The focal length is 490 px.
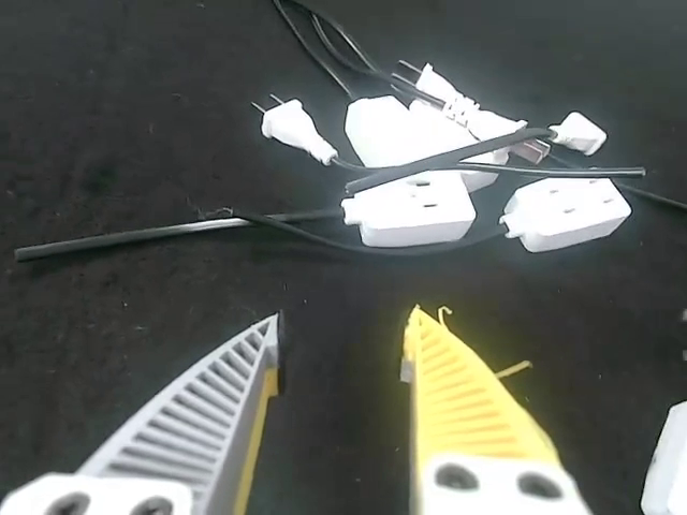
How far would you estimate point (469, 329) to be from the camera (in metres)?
0.203

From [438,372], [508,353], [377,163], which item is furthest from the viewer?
[377,163]

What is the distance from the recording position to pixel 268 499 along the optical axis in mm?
160

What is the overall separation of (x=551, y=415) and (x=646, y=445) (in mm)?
39

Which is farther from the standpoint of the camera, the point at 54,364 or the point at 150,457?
the point at 54,364

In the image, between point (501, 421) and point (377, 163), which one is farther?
point (377, 163)

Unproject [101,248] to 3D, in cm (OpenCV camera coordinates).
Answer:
(-9.3, -0.1, 19.8)

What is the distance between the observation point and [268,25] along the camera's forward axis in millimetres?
293

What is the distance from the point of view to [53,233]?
0.651ft

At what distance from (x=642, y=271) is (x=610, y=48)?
0.185 metres

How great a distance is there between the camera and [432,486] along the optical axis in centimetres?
7.2

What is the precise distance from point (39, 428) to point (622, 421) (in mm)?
212

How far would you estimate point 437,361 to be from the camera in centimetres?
10.2

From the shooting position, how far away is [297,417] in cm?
17.5

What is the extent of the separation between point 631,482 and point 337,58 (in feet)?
0.810

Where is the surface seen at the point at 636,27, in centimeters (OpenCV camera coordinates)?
(22.3, -16.3, 35.5)

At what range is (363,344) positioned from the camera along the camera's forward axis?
0.193 m

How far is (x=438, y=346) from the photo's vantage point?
0.347 feet

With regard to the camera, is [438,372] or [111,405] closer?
[438,372]

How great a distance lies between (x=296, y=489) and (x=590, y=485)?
0.350 ft

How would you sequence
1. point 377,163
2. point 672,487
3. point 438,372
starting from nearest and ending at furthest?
point 438,372 → point 672,487 → point 377,163

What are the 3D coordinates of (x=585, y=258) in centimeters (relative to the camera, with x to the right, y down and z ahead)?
(12.1, 0.4, 23.2)
